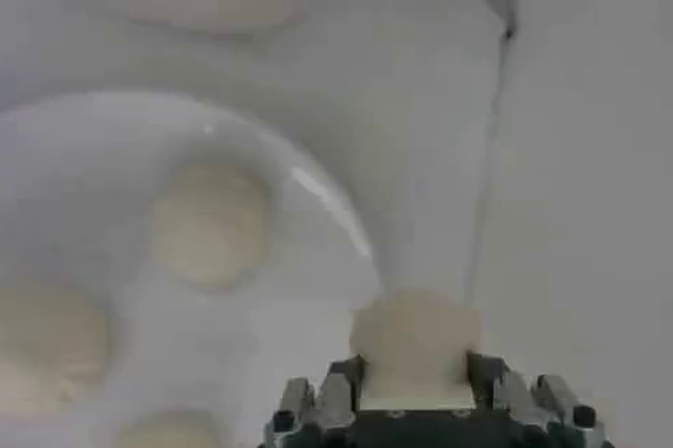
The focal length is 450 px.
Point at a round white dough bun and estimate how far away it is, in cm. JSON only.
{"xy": [28, 328], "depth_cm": 26.6}
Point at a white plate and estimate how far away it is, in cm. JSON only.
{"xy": [63, 166], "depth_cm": 26.7}
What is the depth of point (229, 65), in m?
0.329
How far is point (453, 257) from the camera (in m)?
0.431
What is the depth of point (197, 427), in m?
0.312
